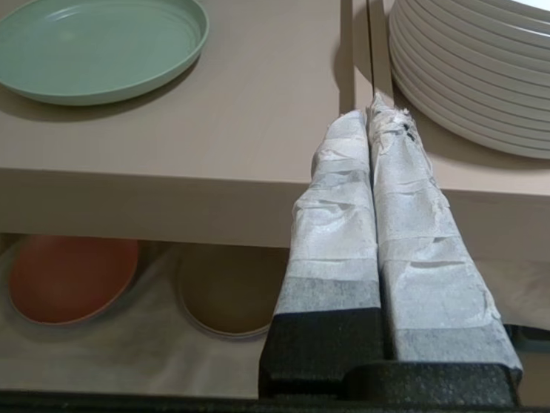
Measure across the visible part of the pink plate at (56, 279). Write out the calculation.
Actual span ~ 18.0 cm
Opposite edges: (8, 278), (133, 283)
Span in the image = sqrt((133 - 8)**2 + (283 - 278)**2) = 125 px
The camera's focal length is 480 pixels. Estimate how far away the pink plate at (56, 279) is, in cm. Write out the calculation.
Depth = focal length * actual span / span in the image = 480 * 18.0 / 125 = 69.1 cm
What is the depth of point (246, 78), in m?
0.397
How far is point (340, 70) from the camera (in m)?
0.408
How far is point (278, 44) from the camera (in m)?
0.431
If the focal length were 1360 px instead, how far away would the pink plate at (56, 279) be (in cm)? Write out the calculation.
Depth = focal length * actual span / span in the image = 1360 * 18.0 / 125 = 195.8 cm
